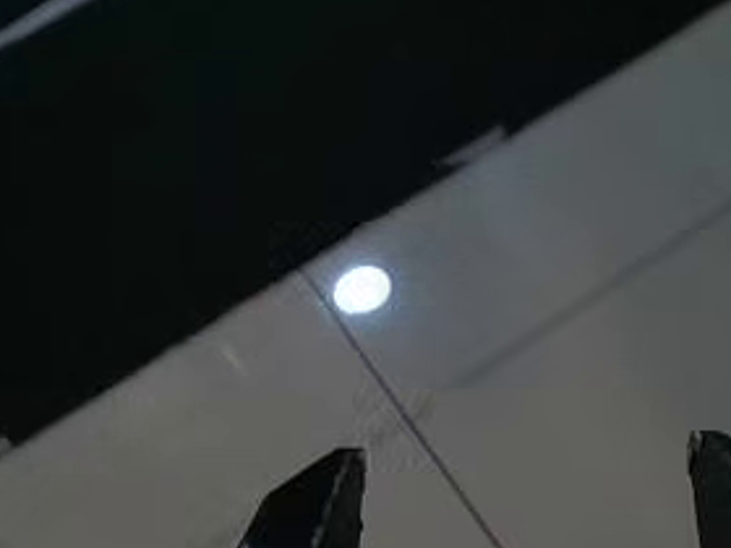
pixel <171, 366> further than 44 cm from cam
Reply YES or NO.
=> YES
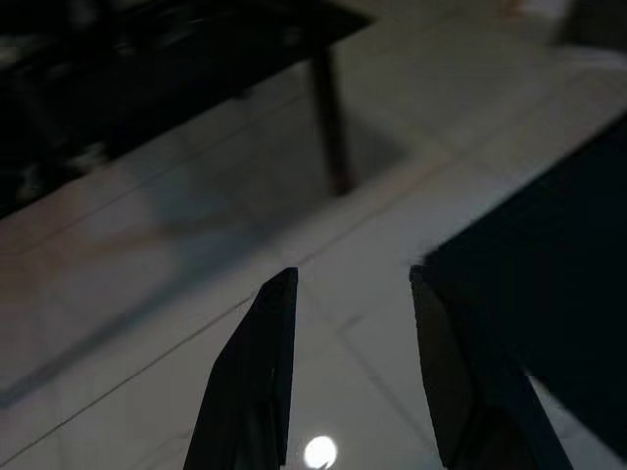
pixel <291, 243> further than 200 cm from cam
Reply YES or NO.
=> NO
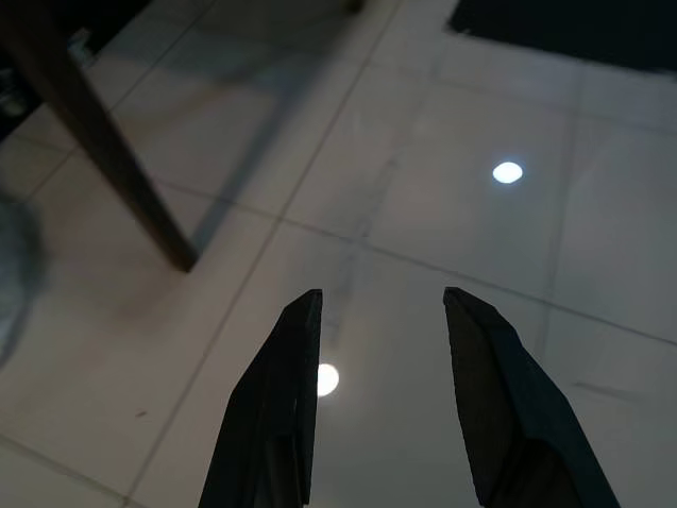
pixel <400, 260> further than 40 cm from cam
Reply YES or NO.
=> YES
